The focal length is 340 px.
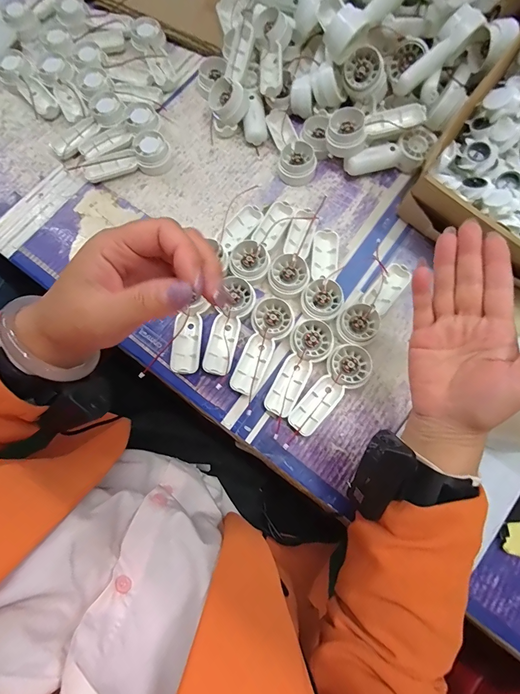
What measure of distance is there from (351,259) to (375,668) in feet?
1.26

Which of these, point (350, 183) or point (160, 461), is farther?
point (350, 183)

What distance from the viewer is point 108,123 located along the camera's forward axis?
0.45 metres

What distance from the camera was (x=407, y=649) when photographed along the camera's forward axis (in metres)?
0.26

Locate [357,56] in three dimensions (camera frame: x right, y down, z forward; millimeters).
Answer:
(116, -346, 409)

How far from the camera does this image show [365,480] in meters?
0.28

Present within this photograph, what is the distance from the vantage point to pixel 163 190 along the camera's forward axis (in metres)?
0.45

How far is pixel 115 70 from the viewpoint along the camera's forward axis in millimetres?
477

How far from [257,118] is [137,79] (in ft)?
0.60

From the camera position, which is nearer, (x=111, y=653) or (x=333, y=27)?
(x=111, y=653)

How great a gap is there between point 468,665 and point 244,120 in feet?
3.04

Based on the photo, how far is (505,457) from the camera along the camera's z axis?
13.85 inches

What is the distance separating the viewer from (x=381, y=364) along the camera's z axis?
0.39 meters

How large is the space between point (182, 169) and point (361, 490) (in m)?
0.43

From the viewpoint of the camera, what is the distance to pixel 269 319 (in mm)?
377

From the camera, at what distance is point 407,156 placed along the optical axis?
1.385 ft

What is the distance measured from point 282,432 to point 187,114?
44.9cm

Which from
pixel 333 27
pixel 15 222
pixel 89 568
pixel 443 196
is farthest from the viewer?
pixel 15 222

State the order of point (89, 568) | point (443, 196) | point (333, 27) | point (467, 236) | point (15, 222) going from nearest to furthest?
point (89, 568), point (467, 236), point (443, 196), point (333, 27), point (15, 222)

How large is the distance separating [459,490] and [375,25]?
0.49 metres

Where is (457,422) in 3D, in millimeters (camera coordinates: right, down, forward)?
(152, 58, 263)

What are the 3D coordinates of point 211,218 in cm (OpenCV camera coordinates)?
(-6.2, -16.3, 43.7)

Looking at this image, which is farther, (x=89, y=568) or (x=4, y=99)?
(x=4, y=99)
